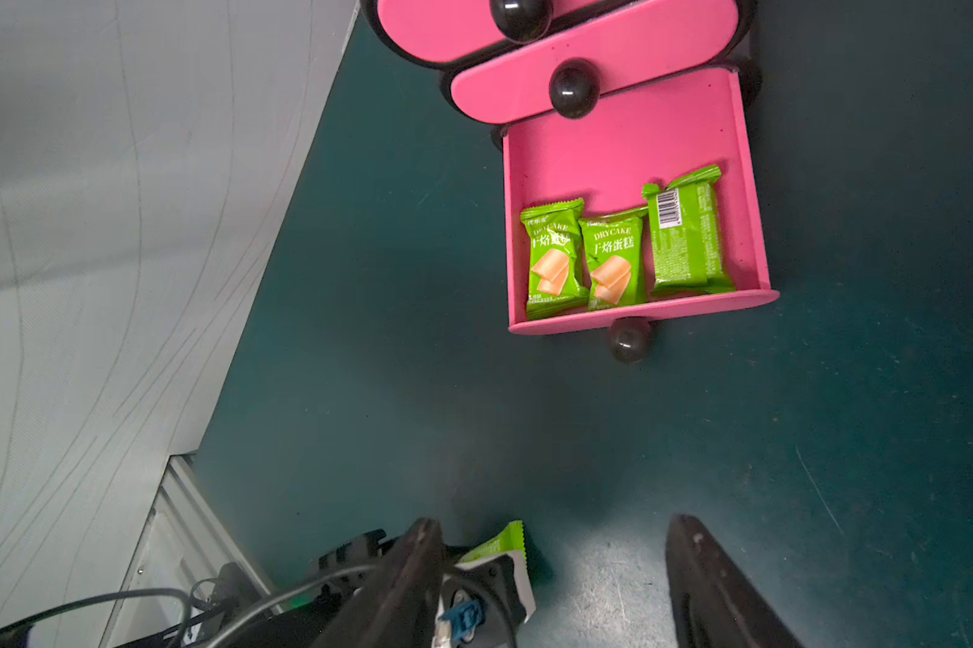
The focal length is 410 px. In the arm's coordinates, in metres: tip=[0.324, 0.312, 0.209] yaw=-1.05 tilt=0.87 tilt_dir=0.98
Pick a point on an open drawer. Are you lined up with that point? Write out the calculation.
Open drawer: at (632, 132)
Spot straight below the gripper: (688, 484)
Error right in the image: about -0.011 m
Error up in the image: about 0.221 m
Image right, in the arm's axes = (cos(yaw), sin(yaw)) = (cos(-1.05), sin(-1.05)) = (0.498, -0.867)
Image up, in the arm's axes = (-sin(yaw), cos(yaw)) = (0.867, 0.498)
Move = error right * image right + error up * image up = -0.011 * (0.498, -0.867) + 0.221 * (0.867, 0.498) = (0.186, 0.120) m
New position = tip + move = (0.324, 0.312) + (0.186, 0.120) = (0.510, 0.432) m
Length of the move = sqrt(0.186^2 + 0.120^2) = 0.221 m
Lined up (within 0.02 m)? 0.221 >= 0.02, so no
